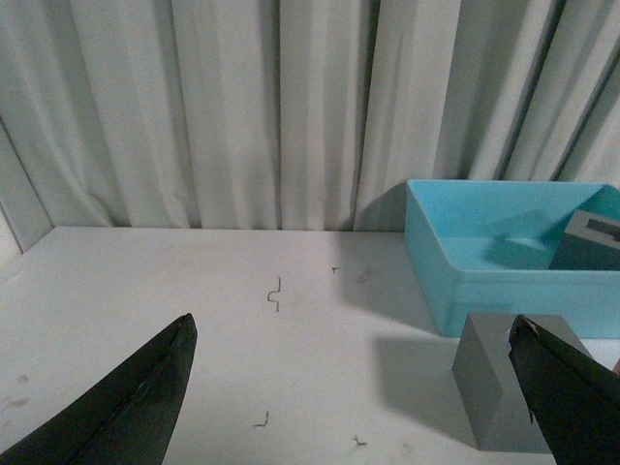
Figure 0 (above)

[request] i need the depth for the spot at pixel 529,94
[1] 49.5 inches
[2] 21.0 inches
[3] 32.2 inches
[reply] 2
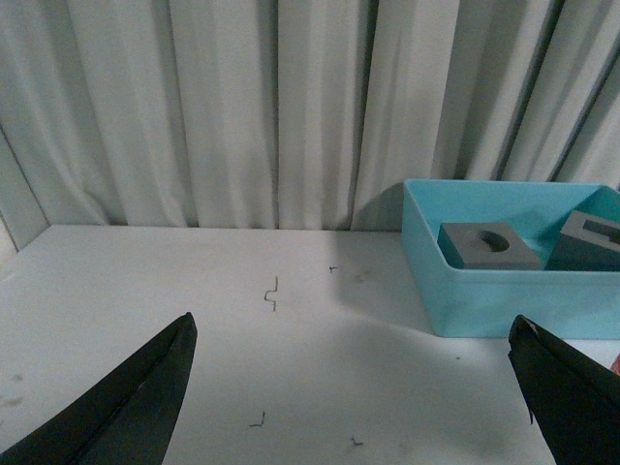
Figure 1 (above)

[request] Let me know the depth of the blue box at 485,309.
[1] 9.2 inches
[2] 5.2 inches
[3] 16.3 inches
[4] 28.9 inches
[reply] 3
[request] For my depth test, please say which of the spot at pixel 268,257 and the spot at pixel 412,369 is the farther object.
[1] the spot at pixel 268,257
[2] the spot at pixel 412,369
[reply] 1
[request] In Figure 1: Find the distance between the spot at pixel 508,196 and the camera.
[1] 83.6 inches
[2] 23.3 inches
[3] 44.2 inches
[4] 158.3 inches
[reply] 2
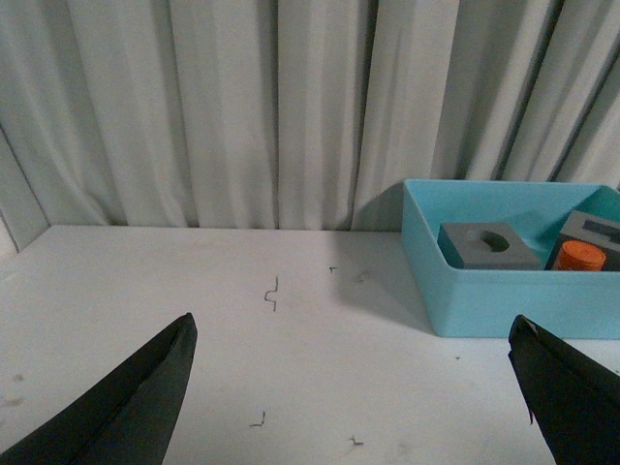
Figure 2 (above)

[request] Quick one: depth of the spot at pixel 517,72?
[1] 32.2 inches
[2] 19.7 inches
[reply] 2
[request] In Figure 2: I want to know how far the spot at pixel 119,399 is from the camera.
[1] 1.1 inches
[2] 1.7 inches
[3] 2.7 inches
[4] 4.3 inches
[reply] 3
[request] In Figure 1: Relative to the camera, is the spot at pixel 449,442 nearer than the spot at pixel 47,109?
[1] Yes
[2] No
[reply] 1
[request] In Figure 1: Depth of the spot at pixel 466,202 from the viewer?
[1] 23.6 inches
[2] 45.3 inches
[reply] 1
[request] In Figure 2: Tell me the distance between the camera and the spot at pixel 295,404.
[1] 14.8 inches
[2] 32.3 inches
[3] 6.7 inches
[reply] 1
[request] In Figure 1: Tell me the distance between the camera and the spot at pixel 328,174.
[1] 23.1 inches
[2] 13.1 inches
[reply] 1
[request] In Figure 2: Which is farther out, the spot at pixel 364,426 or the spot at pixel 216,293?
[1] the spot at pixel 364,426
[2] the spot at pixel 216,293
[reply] 2
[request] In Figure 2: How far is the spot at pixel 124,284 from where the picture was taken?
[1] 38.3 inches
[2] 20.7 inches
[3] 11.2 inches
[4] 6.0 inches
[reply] 2
